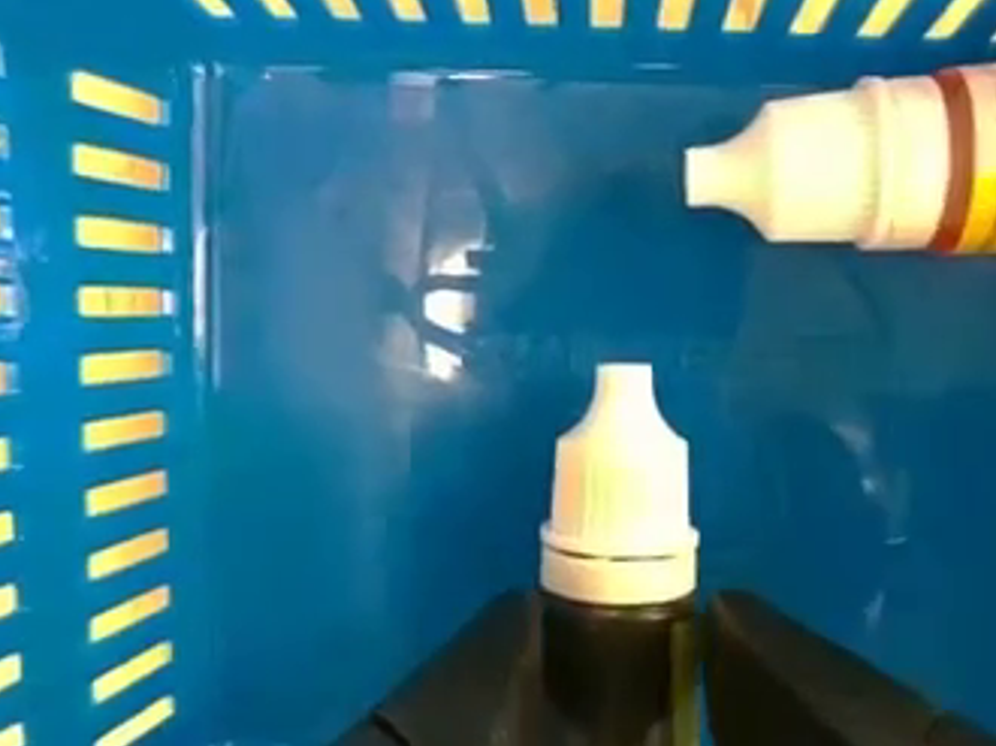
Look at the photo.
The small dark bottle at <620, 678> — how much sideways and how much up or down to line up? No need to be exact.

That's 3 mm to the left and 1 mm down.

